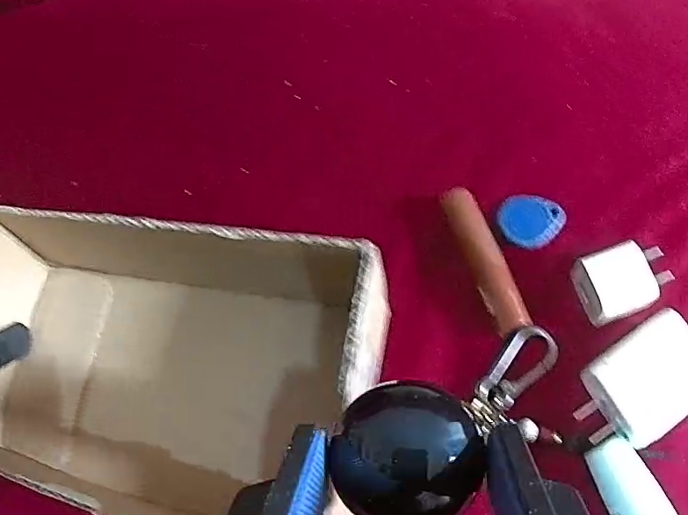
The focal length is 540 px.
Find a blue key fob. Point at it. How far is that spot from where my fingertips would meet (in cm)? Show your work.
Where the fingertips would meet: at (416, 446), depth ≈ 12.9 cm
Blue key fob: at (533, 221), depth ≈ 26.2 cm
Forward = object depth - fingertip depth = 26.2 - 12.9 = 13.3 cm
Right of the fingertips ≈ 6.0 cm
Down from the fingertips ≈ -7.5 cm
Total distance = sqrt(forward^2 + right^2 + down^2) = sqrt(13.3^2 + 6.0^2 + (-7.5)^2) = 16.4 cm
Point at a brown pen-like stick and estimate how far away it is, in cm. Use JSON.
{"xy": [483, 259], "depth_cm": 24.7}
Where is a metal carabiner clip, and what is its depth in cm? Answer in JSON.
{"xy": [518, 359], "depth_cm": 24.5}
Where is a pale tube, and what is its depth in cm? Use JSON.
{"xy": [637, 503], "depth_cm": 20.1}
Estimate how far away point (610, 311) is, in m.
0.229
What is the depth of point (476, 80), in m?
0.298
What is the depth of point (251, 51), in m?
0.316
